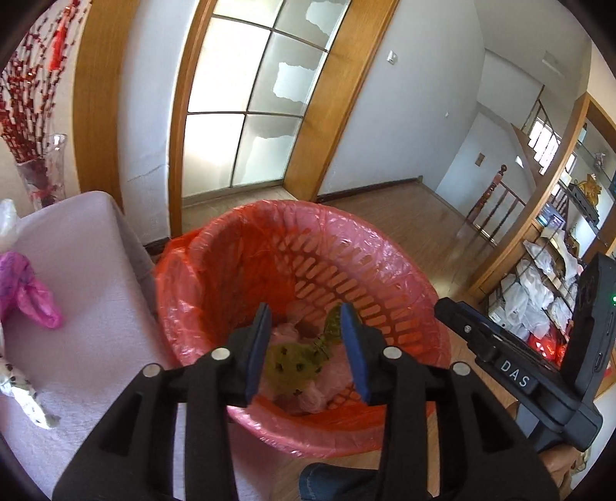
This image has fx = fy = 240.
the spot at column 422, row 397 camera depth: 55 mm.
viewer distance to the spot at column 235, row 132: 1170 mm.
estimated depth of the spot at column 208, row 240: 207 mm.
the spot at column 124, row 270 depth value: 166 mm.
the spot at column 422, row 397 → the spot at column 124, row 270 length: 228 mm.
